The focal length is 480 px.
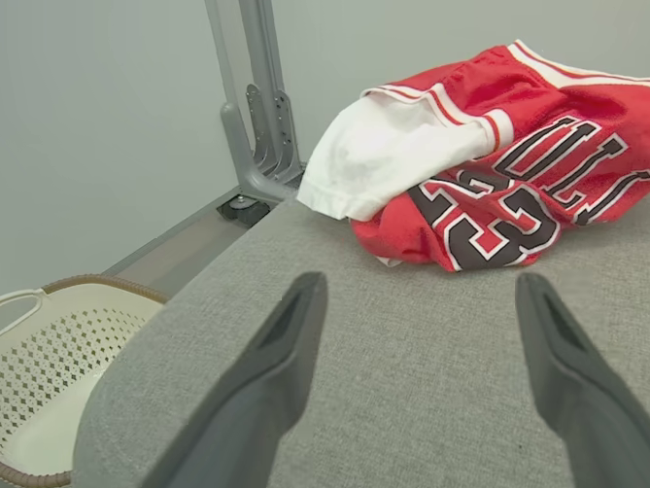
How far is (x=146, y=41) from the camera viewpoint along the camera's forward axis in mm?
785

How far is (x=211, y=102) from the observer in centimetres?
90.9

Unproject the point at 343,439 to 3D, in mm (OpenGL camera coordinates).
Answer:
(8, -87, -209)

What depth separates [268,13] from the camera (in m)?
0.940

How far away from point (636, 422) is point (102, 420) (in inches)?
10.11

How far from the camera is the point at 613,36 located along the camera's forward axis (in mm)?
653

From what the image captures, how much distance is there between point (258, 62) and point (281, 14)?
10.0 centimetres

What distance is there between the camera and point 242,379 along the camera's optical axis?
0.258 feet

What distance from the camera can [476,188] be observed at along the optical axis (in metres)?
0.275

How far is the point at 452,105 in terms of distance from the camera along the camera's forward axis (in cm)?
31.7

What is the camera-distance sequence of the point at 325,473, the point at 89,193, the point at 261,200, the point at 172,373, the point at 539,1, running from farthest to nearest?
the point at 261,200 > the point at 89,193 > the point at 539,1 > the point at 172,373 > the point at 325,473

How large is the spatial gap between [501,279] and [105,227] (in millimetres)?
709

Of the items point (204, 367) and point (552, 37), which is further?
point (552, 37)

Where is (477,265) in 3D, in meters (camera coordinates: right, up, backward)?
(0.088, -0.012, -0.264)

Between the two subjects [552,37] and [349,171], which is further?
[552,37]

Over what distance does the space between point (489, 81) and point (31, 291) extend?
0.649 m

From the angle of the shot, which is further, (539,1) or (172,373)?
(539,1)

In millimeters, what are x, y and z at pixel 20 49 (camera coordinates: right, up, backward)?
(-378, 245, -660)

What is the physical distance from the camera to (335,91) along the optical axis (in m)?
0.965

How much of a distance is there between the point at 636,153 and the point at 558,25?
1.846 ft

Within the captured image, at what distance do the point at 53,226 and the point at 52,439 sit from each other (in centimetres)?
29.6

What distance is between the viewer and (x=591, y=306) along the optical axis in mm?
235

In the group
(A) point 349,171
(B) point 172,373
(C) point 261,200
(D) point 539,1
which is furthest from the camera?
(C) point 261,200
